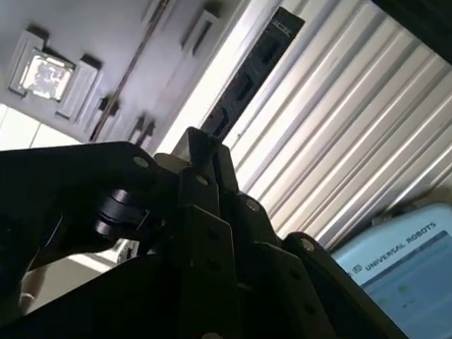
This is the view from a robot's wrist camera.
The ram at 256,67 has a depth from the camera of 14.2 cm.
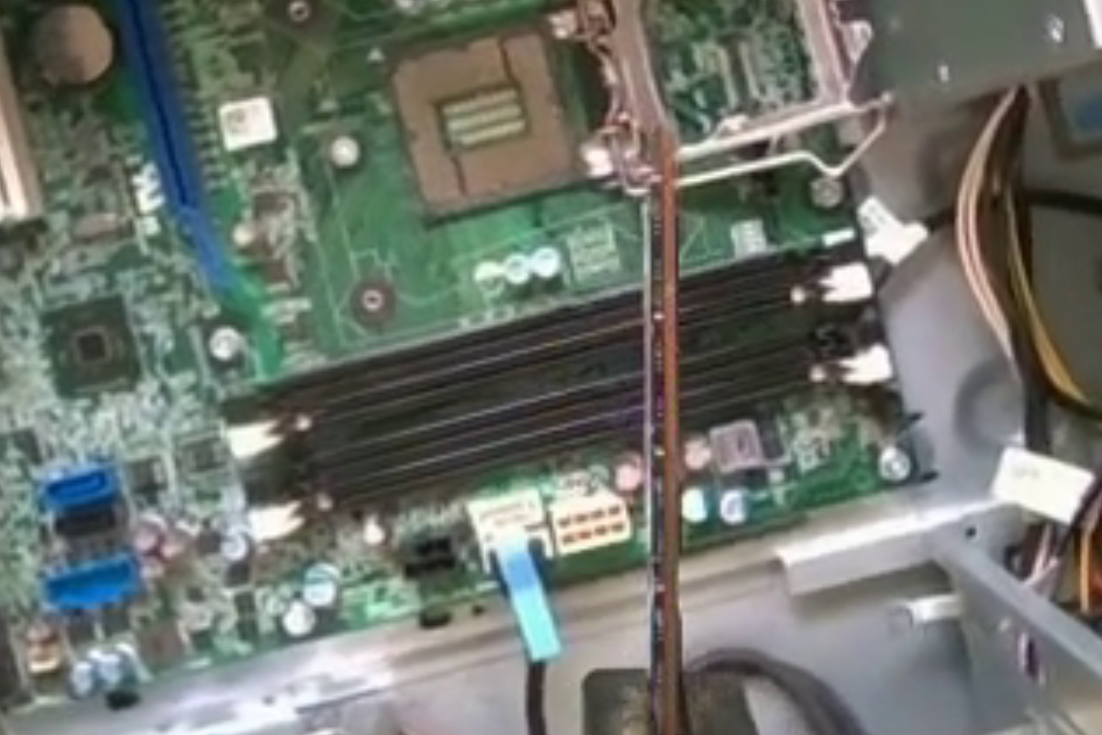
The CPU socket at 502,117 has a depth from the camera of 34.8 cm.
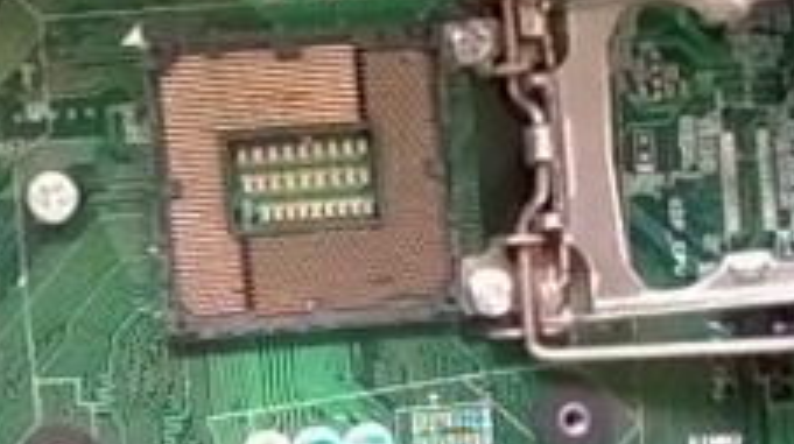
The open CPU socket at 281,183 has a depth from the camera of 19.7 cm.
